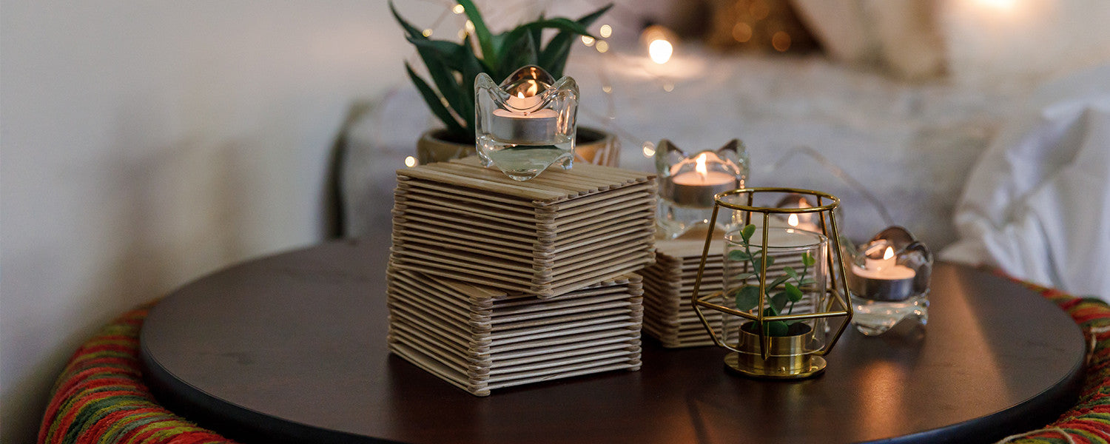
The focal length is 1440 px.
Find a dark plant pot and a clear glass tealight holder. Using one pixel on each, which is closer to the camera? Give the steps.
Dark plant pot: pixel (461, 149), depth ≈ 92.3 cm
Clear glass tealight holder: pixel (525, 122), depth ≈ 76.3 cm
Comparison: 76.3 < 92.3
Closer: clear glass tealight holder
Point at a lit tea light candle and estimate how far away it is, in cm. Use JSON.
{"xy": [699, 184], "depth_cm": 89.3}
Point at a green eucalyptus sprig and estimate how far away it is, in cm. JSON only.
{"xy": [772, 291], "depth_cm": 80.2}
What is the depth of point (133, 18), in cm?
94.9
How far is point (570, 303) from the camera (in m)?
0.763
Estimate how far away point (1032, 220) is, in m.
1.254
